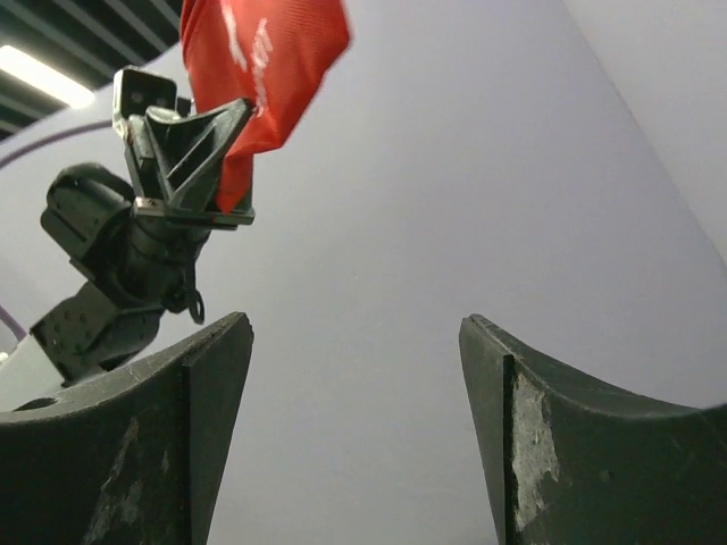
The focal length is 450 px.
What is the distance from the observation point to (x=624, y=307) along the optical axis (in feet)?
1.925

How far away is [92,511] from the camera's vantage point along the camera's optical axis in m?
0.066

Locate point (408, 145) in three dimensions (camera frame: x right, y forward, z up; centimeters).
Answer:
(5.2, 63.4, 17.5)

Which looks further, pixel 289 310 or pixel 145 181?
pixel 289 310

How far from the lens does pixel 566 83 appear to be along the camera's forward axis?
0.603m

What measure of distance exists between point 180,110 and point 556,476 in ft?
1.258

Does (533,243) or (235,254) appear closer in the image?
(533,243)

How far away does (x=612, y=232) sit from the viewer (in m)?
0.589

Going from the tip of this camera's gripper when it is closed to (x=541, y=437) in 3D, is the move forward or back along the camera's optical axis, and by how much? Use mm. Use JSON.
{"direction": "back", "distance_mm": 65}

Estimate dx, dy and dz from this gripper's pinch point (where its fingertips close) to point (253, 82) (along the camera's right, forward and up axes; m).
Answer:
(-0.056, 0.074, 0.111)

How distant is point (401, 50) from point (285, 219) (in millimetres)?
297

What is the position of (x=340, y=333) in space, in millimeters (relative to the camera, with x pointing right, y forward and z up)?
(-46, 646, -92)

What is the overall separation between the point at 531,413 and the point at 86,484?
3.03 inches

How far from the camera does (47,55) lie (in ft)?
9.797

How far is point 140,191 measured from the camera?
0.955 ft

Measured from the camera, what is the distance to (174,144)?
298 mm

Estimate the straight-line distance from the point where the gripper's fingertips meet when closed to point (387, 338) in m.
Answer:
0.493

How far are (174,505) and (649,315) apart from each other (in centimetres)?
63.8

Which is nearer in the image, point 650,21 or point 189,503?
point 189,503

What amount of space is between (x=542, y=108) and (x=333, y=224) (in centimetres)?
33.0

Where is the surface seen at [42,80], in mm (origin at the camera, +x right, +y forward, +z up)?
(-2336, 3132, 1343)

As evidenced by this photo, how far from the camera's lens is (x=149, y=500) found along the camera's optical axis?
0.259 feet

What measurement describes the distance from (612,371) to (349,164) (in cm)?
46.0

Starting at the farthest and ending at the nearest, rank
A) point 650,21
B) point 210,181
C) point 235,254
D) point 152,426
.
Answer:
point 235,254, point 650,21, point 210,181, point 152,426

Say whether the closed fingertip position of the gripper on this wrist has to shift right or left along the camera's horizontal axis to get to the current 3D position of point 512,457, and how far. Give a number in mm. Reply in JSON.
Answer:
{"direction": "right", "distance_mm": 35}

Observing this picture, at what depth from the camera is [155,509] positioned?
0.266 ft

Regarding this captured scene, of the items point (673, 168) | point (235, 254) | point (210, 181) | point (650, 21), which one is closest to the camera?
point (210, 181)
